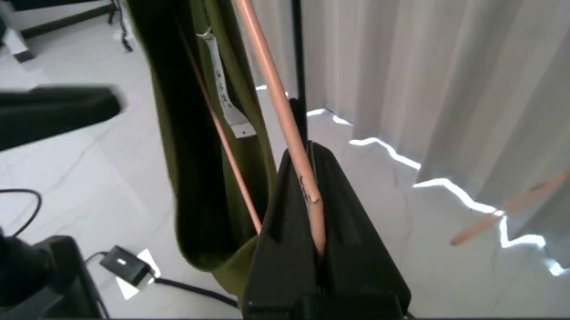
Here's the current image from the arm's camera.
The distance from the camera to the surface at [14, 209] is 4.9 ft.
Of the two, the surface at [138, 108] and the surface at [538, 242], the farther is the surface at [138, 108].
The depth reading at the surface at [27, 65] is 9.5 ft.
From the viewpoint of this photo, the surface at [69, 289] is 1.4 ft away.
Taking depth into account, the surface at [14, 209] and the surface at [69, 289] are 5.0 ft apart.
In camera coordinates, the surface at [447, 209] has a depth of 4.1 ft.
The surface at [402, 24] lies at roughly 3.7 ft from the camera.
